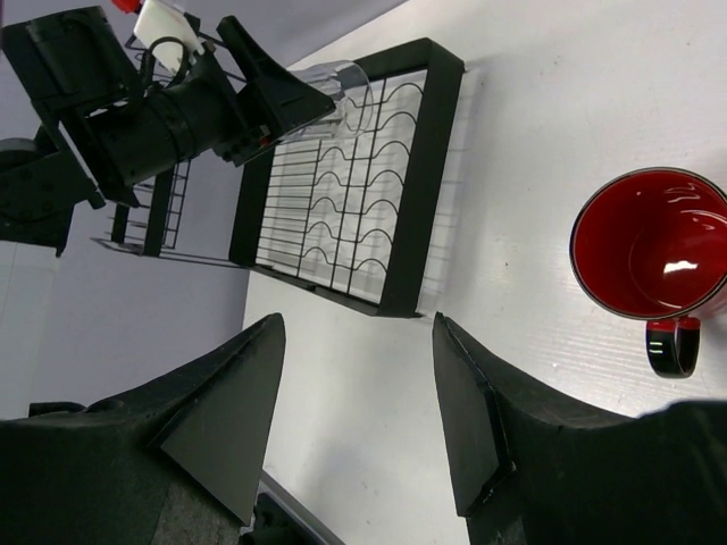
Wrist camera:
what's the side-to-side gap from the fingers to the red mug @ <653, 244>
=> right: 20.6 centimeters
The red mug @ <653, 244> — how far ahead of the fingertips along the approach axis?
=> 13.7 centimeters
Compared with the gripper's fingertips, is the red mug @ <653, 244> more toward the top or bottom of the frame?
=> top
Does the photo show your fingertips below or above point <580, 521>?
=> above
